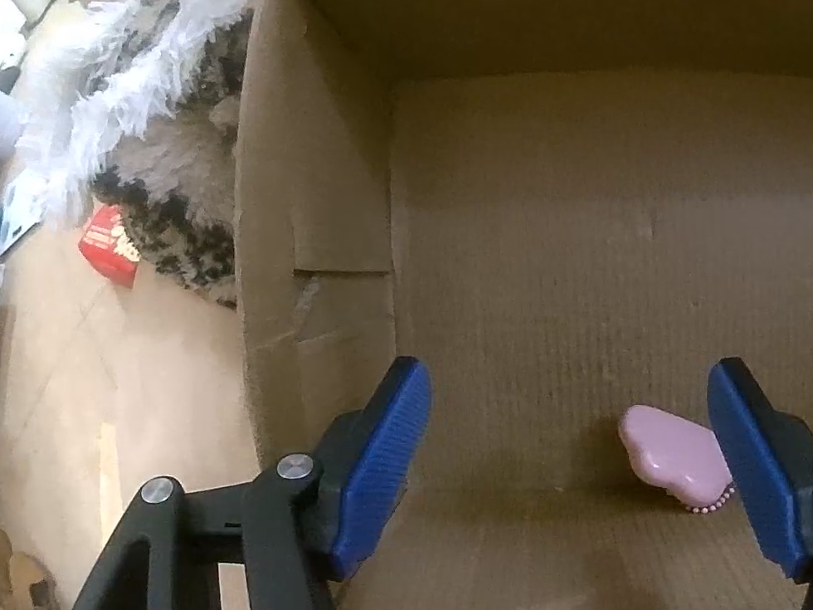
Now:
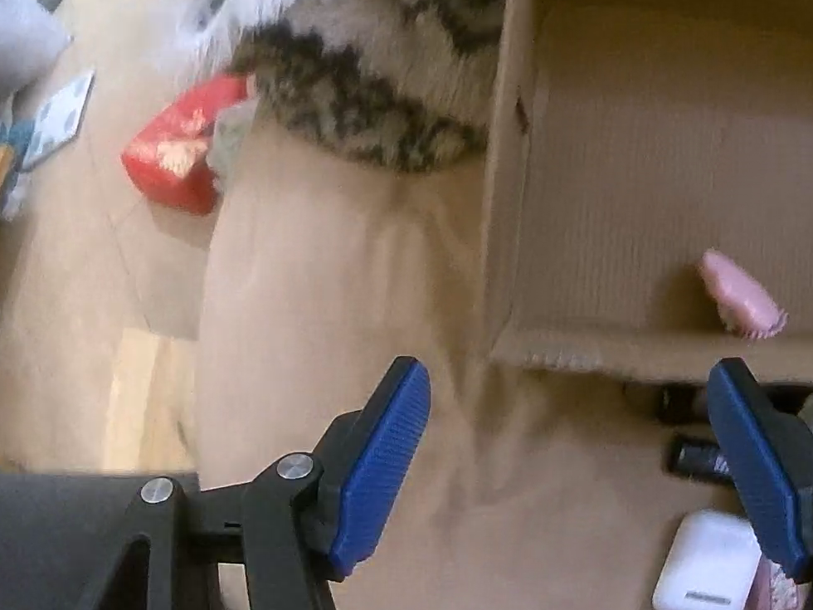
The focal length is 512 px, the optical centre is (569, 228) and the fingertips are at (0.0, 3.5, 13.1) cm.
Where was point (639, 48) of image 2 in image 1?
[521, 128]
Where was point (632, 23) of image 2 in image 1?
[510, 94]
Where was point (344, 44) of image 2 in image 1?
[167, 192]
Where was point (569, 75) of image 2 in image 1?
[432, 183]
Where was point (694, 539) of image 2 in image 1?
out of view
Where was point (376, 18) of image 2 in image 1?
[195, 152]
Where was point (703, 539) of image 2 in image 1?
out of view
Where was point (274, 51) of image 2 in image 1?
[114, 200]
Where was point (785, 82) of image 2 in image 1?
[731, 139]
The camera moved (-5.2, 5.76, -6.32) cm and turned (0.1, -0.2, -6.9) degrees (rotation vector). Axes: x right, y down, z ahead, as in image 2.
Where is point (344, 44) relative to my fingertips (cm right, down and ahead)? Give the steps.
Match in image 1: (167, 192)
Lens distortion: too large to triangulate
Estimated depth ≈ 23.1 cm
Right of the camera ≈ -11.5 cm
Down from the camera ≈ -9.4 cm
From the fingertips = (right, down, depth) - fingertips = (-11.5, -9.4, 23.1) - (0.0, 3.5, 13.1) = (-11.5, -12.9, 10.0) cm
Between the fingers? no
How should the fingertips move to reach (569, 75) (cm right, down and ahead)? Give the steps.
Match in image 1: (432, 183)
Lens distortion: small
Corrected for the turn = (432, 183) rotated by (-0.1, 0.2, 6.9) degrees = (440, 168)
Disparity in x = 440 - 569 = -129 px
Pixels from centre = 440 - 569 = -129 px
Depth = (focal length · move right - pixels from centre · move ahead) / disparity = (512 · (-5.2) - (-129) · (-6.32)) / (-129) = (-2662.4 - 815.28) / (-129) = -3477.68 / (-129) = 27.0 cm
Right of the camera ≈ 0.0 cm
Down from the camera ≈ -8.3 cm
From the fingertips = (right, down, depth) - fingertips = (0.0, -8.3, 27.0) - (0.0, 3.5, 13.1) = (0.0, -11.8, 13.9) cm
Between the fingers? no
